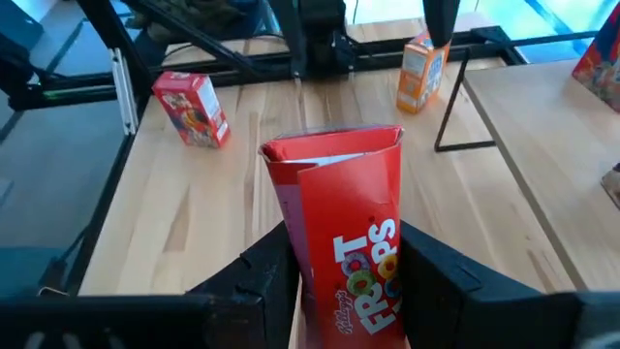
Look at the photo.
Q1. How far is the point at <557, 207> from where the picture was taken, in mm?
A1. Approximately 270mm.

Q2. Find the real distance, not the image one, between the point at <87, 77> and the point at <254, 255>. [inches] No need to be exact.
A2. Approximately 31in.

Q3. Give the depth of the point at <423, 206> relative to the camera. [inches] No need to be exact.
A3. Approximately 18in.

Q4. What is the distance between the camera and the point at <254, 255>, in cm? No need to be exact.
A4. Approximately 8cm.

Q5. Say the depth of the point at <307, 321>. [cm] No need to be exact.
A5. Approximately 9cm.

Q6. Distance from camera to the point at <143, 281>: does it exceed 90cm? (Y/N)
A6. N.

